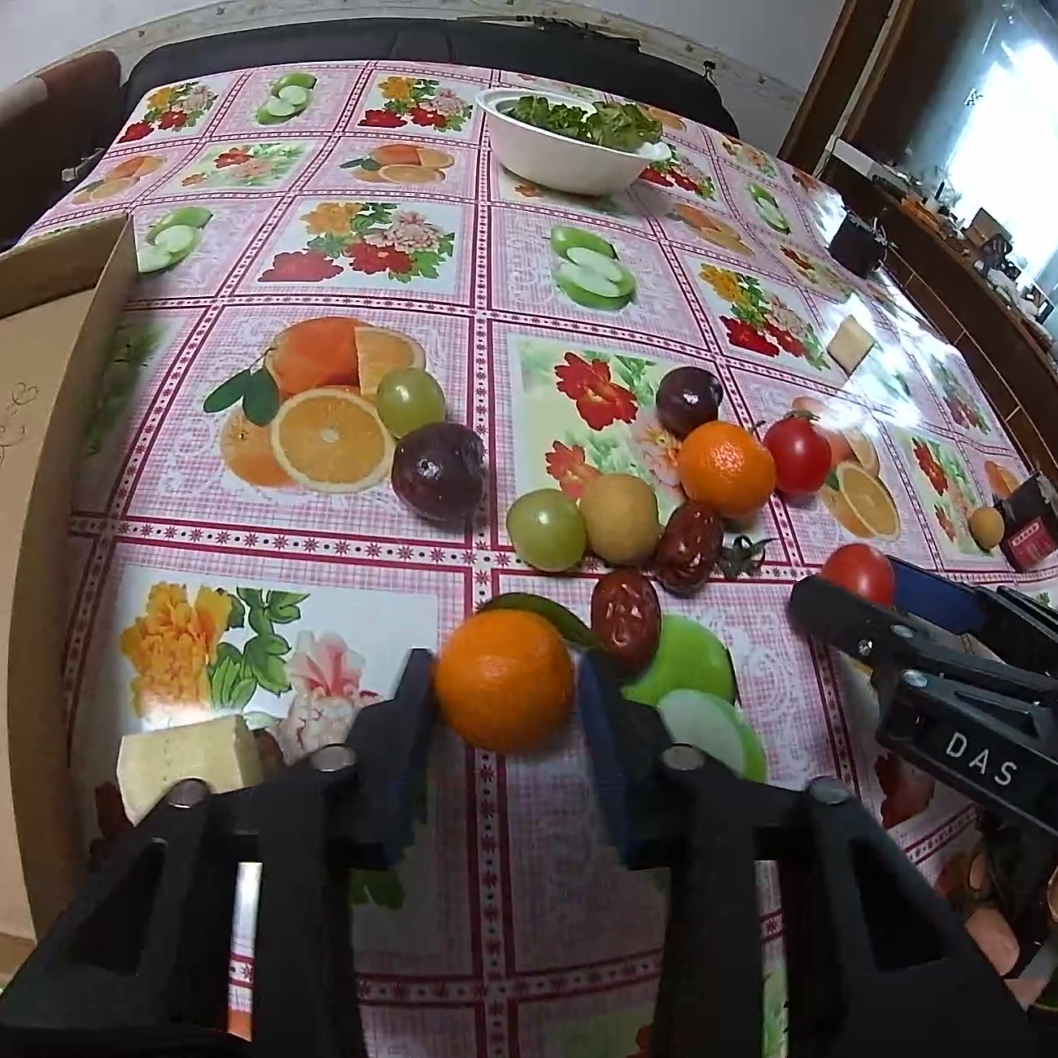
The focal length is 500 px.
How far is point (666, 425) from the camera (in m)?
0.19
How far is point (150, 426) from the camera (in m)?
0.15
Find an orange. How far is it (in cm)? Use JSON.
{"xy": [501, 677], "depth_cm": 10.3}
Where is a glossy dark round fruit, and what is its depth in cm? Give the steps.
Location: (439, 472)
Edges: (437, 423), (437, 521)
Size in the image = 521 - 423 = 98 px
Physical size ≈ 2.8 cm
Depth = focal length × physical size / size in the image = 500 × 2.8 / 98 = 14.3 cm
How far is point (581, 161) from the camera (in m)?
0.26
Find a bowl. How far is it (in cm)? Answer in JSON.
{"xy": [552, 159], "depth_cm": 26.3}
